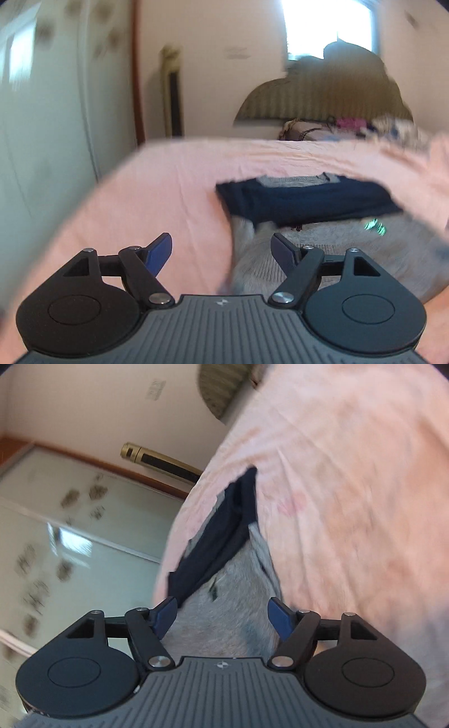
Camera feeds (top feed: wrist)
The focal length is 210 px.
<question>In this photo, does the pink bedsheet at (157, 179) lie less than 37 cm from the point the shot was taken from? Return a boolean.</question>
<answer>False</answer>
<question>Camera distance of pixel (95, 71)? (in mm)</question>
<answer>Close to 770 mm.</answer>
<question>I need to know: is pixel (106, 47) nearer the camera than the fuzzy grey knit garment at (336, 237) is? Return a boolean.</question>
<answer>False</answer>
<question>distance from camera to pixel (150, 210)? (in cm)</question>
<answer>That's 36 cm.</answer>
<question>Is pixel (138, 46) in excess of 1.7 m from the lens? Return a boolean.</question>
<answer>False</answer>
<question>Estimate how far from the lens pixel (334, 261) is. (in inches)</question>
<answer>Roughly 3 in.</answer>
